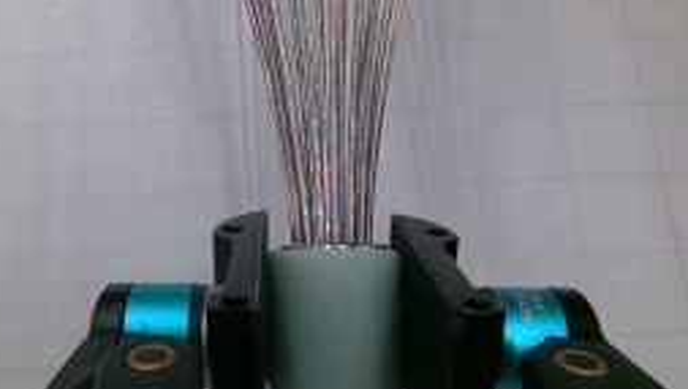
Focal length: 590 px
The camera is separated from pixel (335, 34) by 9.7 centimeters.
The range from the camera to pixel (74, 153) is 13.7 centimeters.
From the viewpoint of this photo, pixel (539, 316) is 7.6 centimeters away.
The camera sees pixel (605, 42) at a depth of 16.9 centimeters.
